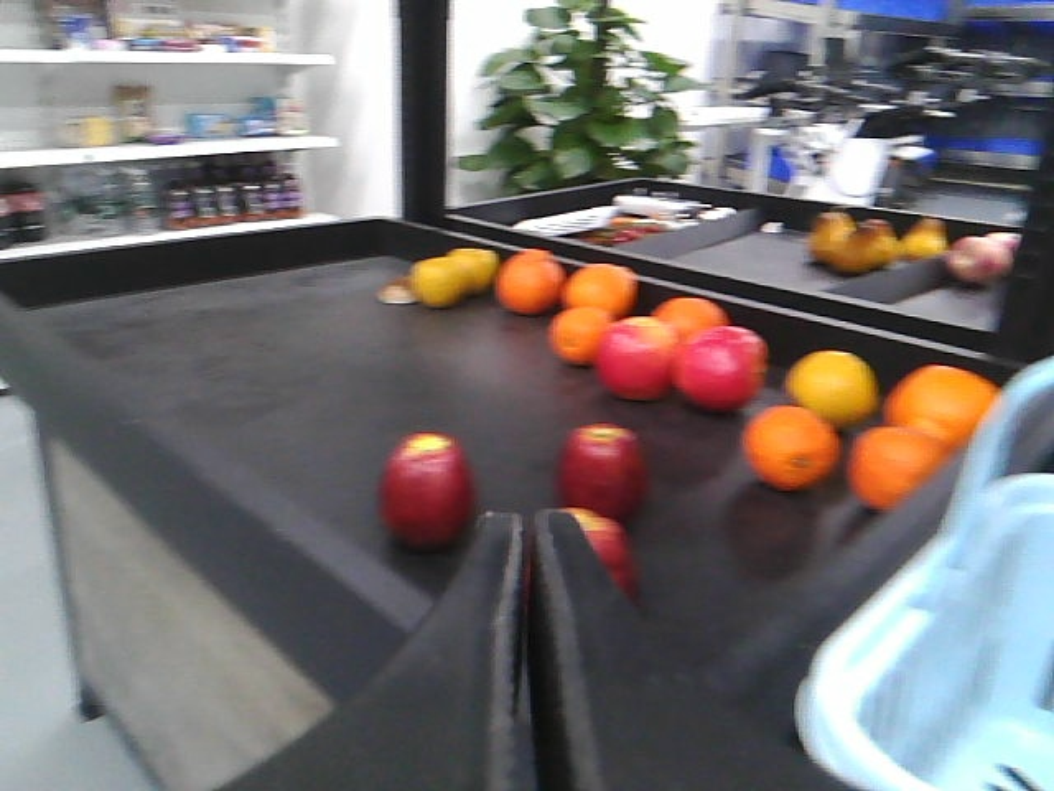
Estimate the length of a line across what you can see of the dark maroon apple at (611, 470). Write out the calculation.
Real span ≈ 7.1 cm
Edges: (560, 457), (646, 480)
Span in the image = √((646 − 560)² + (480 − 457)²) = 89 px
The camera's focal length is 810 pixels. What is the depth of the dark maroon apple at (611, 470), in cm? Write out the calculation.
Depth = focal length × real span ÷ span in the image = 810 × 7.1 ÷ 89 = 64.6 cm
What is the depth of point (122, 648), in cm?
110.1
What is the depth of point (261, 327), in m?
1.136
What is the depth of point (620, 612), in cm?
9.0
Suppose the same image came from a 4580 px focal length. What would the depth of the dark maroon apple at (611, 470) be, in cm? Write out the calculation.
Depth = focal length × real span ÷ span in the image = 4580 × 7.1 ÷ 89 = 365.4 cm
